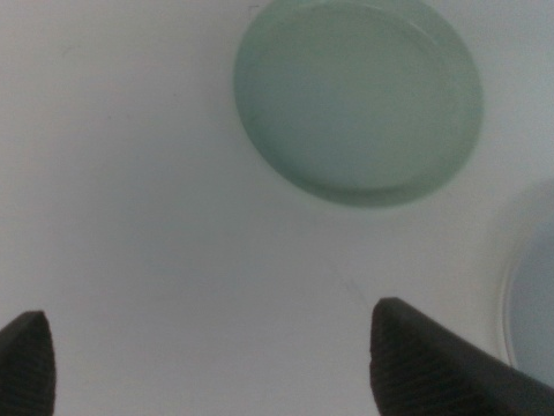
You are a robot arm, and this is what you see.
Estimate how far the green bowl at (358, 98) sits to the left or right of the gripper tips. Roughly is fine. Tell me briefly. Should be 119 millimetres right.
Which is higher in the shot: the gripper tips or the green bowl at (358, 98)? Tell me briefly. In the shot, the green bowl at (358, 98) appears higher than the gripper tips.
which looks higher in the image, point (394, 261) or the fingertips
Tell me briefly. In the image, point (394, 261) appears higher than the fingertips.
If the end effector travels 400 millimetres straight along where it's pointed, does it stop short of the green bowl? no
